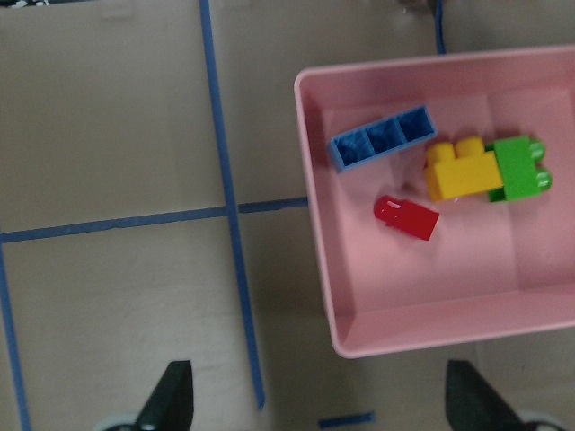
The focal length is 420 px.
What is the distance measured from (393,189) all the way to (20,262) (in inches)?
15.43

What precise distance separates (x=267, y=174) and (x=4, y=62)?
0.956 feet

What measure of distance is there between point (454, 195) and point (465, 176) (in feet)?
0.07

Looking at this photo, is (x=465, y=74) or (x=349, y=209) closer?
(x=465, y=74)

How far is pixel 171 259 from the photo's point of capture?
43.1cm

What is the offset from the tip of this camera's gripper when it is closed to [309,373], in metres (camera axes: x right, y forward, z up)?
(0.008, 0.277, -0.106)

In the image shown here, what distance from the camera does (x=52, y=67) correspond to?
426mm

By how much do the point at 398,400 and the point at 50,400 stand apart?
360mm

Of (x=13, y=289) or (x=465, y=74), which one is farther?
(x=13, y=289)

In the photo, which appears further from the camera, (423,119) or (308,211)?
(308,211)

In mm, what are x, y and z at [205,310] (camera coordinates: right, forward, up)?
(-88, 432, -96)

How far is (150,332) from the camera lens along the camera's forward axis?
42.9 centimetres

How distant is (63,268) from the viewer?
425 mm

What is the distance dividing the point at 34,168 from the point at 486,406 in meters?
0.45

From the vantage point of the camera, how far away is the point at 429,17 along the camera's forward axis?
1.476 ft

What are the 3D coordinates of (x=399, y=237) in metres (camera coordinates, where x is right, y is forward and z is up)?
(0.117, 0.444, -0.022)

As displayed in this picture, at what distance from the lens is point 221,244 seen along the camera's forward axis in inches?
17.07

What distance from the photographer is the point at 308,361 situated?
1.436 ft

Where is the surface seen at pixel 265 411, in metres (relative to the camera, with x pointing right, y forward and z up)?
(-0.025, 0.435, -0.203)

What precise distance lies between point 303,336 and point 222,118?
24.3 cm

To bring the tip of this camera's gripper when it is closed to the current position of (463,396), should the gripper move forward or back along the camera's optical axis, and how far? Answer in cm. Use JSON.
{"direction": "back", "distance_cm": 2.8}

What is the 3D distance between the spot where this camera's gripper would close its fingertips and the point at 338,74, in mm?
261

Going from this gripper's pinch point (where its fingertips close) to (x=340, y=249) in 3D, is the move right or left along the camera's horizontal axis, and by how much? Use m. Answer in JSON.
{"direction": "right", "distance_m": 0.041}

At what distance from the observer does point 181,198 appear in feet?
1.42

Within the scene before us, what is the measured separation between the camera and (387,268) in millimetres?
442
